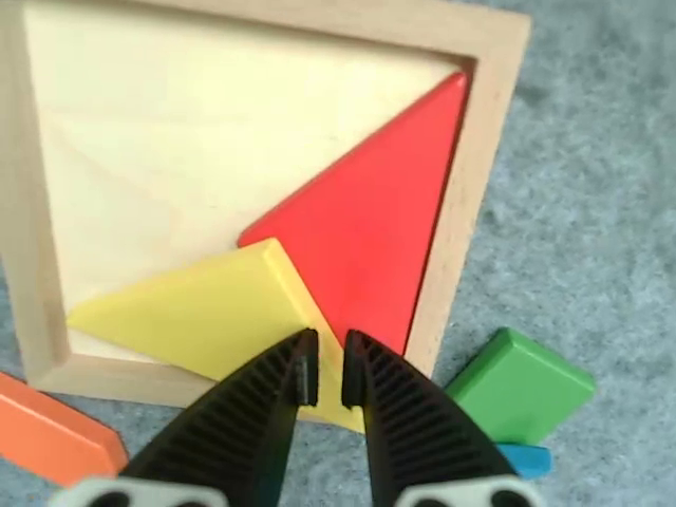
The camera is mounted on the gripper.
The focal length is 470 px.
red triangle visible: Yes.
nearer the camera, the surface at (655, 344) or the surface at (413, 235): The surface at (413, 235).
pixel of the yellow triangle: (201, 317)
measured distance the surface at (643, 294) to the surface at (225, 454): 12.2 cm.
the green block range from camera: 14.2 cm.
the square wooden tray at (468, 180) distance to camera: 11.5 cm.
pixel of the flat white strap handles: Flat white strap handles not found.
